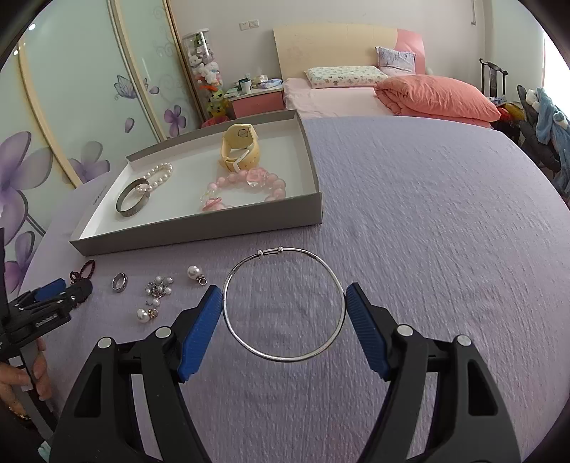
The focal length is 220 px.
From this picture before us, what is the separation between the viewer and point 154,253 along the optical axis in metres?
0.20

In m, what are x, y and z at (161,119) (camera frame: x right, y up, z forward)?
(-0.903, 0.821, 1.276)

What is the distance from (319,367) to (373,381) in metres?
0.04

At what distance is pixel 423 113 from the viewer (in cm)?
83.7

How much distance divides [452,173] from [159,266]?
1.143ft

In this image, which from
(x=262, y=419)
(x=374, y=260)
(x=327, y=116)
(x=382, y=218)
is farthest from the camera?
(x=327, y=116)

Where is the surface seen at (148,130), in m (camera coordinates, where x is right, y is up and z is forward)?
(-0.922, 0.681, 1.160)

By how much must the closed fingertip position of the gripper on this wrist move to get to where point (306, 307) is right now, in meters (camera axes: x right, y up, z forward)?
(0.014, -0.015, 0.014)

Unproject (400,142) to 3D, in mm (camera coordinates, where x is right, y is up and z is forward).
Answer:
(165, 127, 264)

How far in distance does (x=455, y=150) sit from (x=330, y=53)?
1.94 metres

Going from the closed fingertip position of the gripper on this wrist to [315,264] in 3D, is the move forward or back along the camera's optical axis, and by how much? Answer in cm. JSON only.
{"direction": "forward", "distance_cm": 3.5}

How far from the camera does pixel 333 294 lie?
147 millimetres

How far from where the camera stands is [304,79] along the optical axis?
1626 mm

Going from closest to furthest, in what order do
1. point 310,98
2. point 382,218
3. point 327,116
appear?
1. point 382,218
2. point 327,116
3. point 310,98

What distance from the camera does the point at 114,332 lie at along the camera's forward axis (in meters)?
0.14

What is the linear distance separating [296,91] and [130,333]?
5.643ft

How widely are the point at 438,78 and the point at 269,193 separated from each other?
137.7 cm

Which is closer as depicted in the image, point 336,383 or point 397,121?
point 336,383

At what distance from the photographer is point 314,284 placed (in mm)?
154

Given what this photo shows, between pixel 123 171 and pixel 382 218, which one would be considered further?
pixel 123 171

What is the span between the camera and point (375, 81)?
1316 millimetres

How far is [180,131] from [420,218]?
6.235 ft

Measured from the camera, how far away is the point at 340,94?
4.163ft

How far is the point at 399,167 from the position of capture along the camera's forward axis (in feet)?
0.74

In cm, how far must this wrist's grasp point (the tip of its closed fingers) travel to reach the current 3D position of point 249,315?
3.8

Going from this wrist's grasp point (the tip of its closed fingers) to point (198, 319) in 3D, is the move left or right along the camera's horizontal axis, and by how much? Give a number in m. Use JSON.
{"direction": "left", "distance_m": 0.038}

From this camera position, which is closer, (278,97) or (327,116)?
(327,116)
